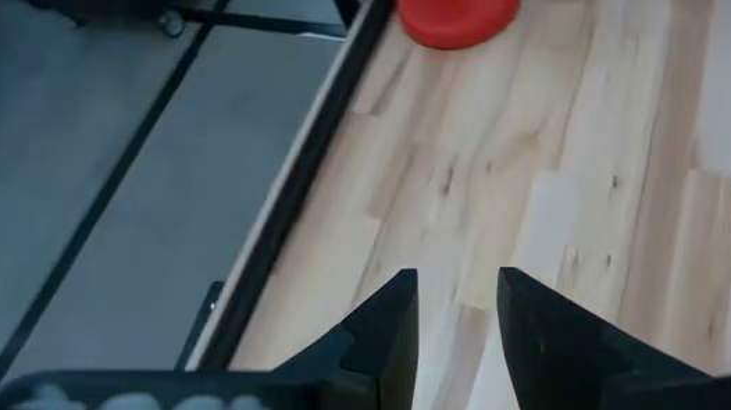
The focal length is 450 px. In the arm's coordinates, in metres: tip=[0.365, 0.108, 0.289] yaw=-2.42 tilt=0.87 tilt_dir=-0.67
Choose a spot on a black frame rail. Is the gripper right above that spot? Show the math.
Black frame rail: at (213, 360)
Where the gripper would land: (512, 404)
Offset right in the picture ≈ -0.275 m
Offset up in the picture ≈ 0.042 m
Picture right, in the arm's axes = (cos(yaw), sin(yaw)) = (cos(-2.42), sin(-2.42)) = (-0.751, -0.661)
Picture up, in the arm's axes = (-sin(yaw), cos(yaw)) = (0.661, -0.751)
Move = offset right × picture right + offset up × picture up = -0.275 × (-0.751, -0.661) + 0.042 × (0.661, -0.751) = (0.234, 0.150) m
New position = tip + move = (0.365, 0.108) + (0.234, 0.150) = (0.599, 0.258) m
Length of the move = √(0.234² + 0.150²) = 0.278 m
Lined up (within 0.02 m)? 0.278 ≥ 0.02, so no
